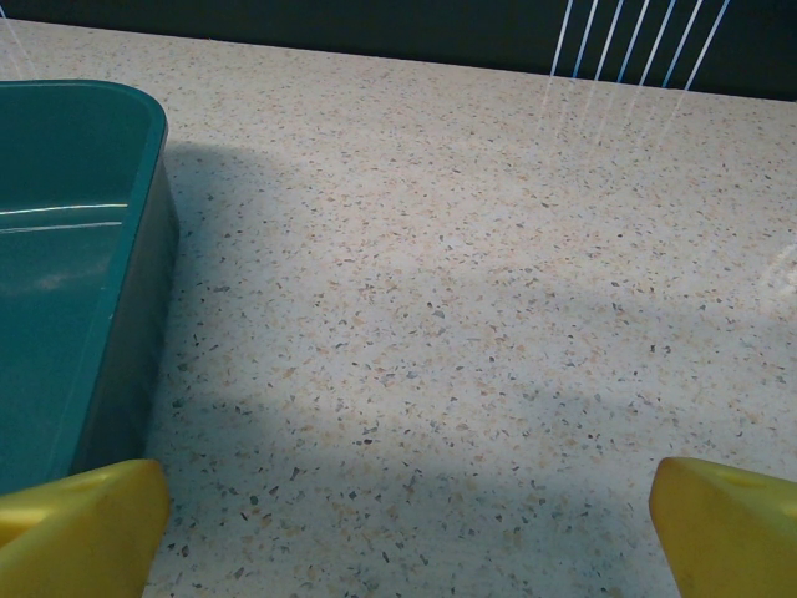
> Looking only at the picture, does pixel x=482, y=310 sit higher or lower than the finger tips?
higher
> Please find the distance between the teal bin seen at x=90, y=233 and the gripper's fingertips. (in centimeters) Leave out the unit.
23.0
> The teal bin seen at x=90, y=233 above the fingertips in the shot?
yes
